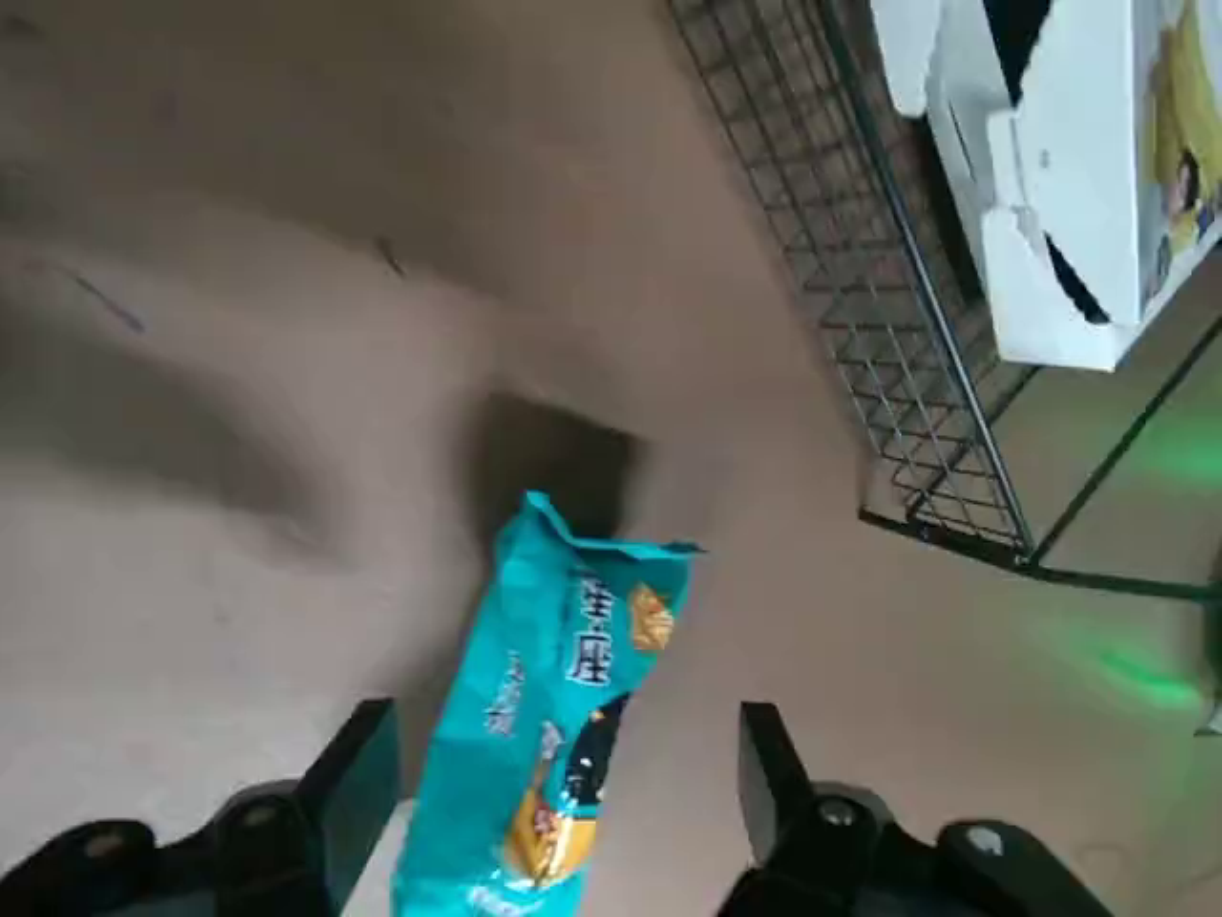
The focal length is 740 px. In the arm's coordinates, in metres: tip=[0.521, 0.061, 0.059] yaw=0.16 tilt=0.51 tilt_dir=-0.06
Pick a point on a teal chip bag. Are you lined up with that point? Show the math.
Teal chip bag: pixel (579, 612)
Going straight down, the gripper lands at: (555, 701)
Gap right in the image ≈ 0.007 m
Gap up in the image ≈ 0.019 m
Image right, in the arm's axes = (cos(yaw), sin(yaw)) = (cos(0.16), sin(0.16)) = (0.987, 0.159)
Image up, in the arm's axes = (-sin(yaw), cos(yaw)) = (-0.159, 0.987)
Move = gap right * image right + gap up * image up = 0.007 * (0.987, 0.159) + 0.019 * (-0.159, 0.987) = (0.004, 0.020) m
Target = tip + move = (0.521, 0.061) + (0.004, 0.020) = (0.525, 0.081) m
Length of the move = sqrt(0.004^2 + 0.020^2) = 0.02040 m
Lined up (within 0.02 m)? 0.02040 >= 0.02, so no
